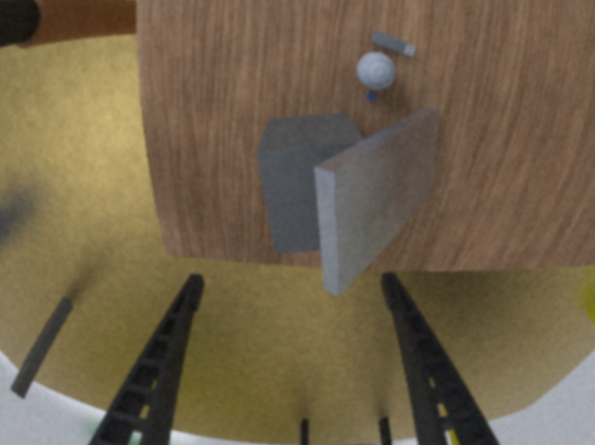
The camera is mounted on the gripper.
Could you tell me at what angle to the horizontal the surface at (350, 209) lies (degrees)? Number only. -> 47
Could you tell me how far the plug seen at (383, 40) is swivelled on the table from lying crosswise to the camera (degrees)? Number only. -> 15
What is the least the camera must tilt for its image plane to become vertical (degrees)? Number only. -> 55
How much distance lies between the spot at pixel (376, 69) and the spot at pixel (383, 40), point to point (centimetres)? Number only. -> 5
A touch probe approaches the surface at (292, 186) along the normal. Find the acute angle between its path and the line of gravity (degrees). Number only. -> 0
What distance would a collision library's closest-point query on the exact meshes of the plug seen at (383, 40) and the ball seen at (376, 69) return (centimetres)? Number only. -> 1
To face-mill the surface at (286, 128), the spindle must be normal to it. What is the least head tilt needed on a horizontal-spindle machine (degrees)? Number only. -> 0
